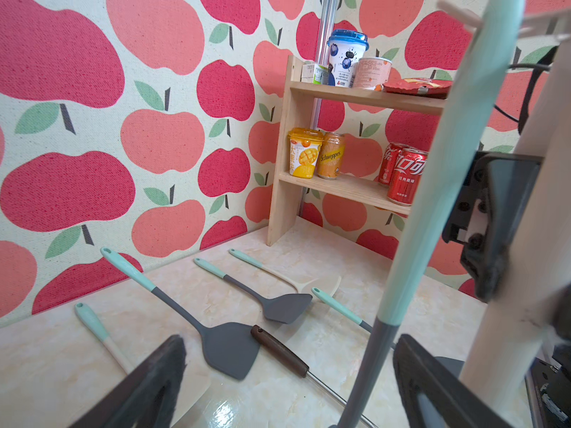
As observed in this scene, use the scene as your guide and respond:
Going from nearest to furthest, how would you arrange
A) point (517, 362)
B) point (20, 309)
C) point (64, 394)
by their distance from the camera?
point (517, 362), point (64, 394), point (20, 309)

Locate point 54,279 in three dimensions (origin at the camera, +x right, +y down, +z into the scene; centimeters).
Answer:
(-41.9, 11.2, 44.8)

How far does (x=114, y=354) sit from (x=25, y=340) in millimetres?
137

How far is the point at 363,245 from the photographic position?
2.883 ft

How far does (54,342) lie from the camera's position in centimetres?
38.1

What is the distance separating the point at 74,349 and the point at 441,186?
0.518 meters

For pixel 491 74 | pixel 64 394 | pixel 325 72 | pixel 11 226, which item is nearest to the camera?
pixel 491 74

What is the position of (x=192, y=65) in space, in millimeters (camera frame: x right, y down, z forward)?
(-206, -308, 531)

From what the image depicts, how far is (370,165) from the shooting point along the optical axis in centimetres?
80.4

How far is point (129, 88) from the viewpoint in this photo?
45.3 centimetres

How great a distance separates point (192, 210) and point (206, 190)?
0.061m

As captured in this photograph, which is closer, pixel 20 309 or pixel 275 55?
pixel 20 309

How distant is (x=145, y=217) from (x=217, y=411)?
15.50 inches

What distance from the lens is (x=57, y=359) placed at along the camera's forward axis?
1.185 feet

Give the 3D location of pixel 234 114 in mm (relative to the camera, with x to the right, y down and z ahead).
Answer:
(-138, -255, 654)

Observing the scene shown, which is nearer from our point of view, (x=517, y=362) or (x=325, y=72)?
(x=517, y=362)

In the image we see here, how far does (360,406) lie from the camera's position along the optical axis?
0.131 meters

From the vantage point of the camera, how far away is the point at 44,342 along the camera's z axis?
38.1 centimetres

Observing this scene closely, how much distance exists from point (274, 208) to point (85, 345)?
45.6 cm

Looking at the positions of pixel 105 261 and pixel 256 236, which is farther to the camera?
pixel 256 236

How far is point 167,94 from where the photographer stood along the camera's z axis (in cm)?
50.9

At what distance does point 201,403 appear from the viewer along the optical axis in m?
0.337

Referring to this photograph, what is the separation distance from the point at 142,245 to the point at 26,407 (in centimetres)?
29.7
